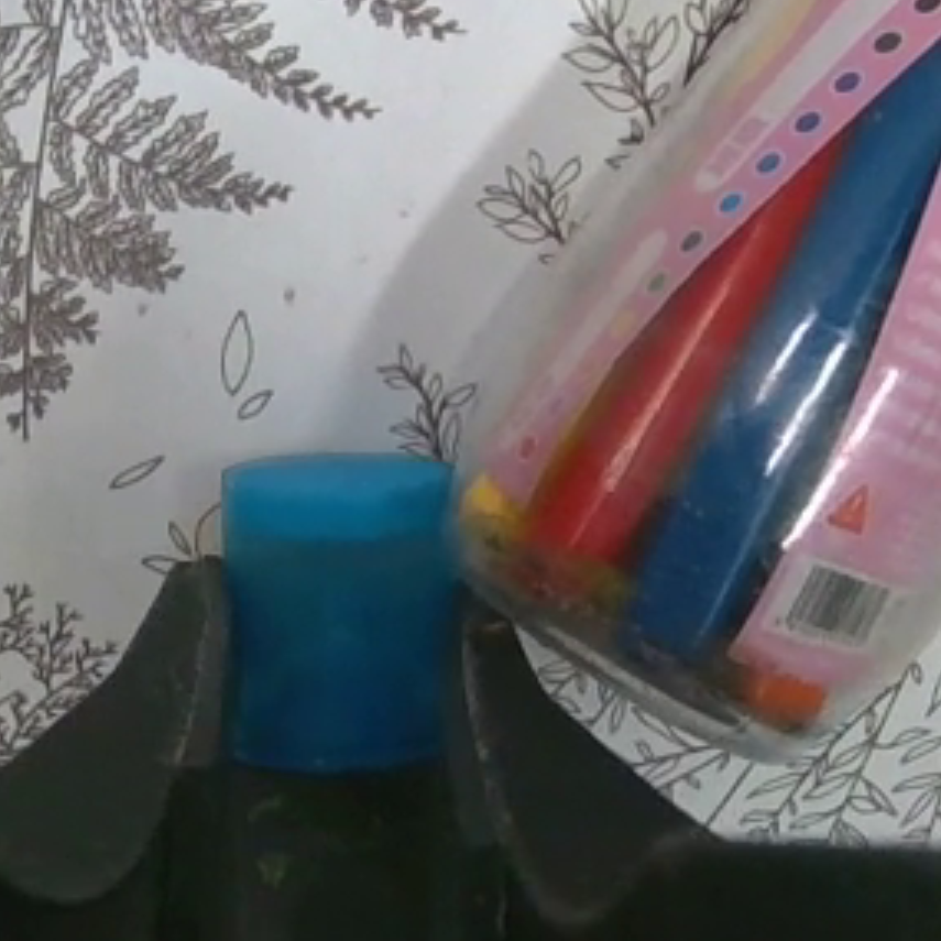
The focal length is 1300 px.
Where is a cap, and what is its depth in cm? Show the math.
Pixel: (338, 549)
Edges: (335, 458), (349, 772)
Span in pixels = sqrt((349 - 335)**2 + (772 - 458)**2) = 314 px
Actual span ~ 3.3 cm
Distance from the camera = focal length * actual span / span in pixels = 1300 * 3.3 / 314 = 13.7 cm
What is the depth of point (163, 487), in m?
0.151
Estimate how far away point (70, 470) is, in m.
0.149
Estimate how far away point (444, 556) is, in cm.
13.4
